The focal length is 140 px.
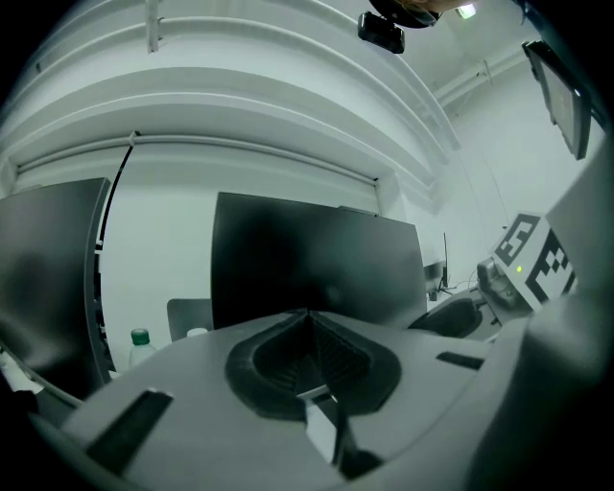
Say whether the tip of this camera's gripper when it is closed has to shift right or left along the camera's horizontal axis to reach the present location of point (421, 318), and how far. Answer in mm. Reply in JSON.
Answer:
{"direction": "right", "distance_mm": 147}

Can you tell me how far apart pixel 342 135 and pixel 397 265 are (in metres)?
0.835

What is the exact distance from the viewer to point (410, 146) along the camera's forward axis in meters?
1.118

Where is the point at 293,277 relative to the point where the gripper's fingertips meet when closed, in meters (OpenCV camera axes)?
(-0.027, -0.008, 0.078)

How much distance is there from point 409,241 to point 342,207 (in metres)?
0.242

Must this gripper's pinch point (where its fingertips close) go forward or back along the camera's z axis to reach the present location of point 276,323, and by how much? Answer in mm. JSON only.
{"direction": "back", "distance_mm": 25}

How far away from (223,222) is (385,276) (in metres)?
0.301

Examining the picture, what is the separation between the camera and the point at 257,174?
0.678 metres

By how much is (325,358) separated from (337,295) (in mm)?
136

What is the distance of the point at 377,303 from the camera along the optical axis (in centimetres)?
24.9

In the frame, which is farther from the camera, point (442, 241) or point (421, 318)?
point (442, 241)

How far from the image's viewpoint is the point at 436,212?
1.444 metres

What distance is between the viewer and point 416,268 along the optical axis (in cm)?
34.8

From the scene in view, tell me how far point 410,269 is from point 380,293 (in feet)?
0.478

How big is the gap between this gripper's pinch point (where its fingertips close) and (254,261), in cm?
10.0

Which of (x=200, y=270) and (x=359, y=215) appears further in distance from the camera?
(x=200, y=270)

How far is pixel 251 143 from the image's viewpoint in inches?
25.53

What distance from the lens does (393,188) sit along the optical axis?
1.014 meters

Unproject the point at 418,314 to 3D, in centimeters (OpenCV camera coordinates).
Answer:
(30.5, 19.5, 31.8)

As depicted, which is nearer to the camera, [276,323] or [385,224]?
[276,323]

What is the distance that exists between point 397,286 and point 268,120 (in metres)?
0.838

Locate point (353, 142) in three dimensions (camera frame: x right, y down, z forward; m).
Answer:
(0.289, -0.640, 0.785)

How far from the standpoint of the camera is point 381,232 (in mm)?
297

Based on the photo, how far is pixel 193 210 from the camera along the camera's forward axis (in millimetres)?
515

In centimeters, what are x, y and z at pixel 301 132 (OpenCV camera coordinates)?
(-3.2, -58.6, 65.7)

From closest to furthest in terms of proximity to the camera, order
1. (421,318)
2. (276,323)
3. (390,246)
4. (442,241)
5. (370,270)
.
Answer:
(276,323) → (421,318) → (370,270) → (390,246) → (442,241)

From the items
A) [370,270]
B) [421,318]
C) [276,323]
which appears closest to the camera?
[276,323]
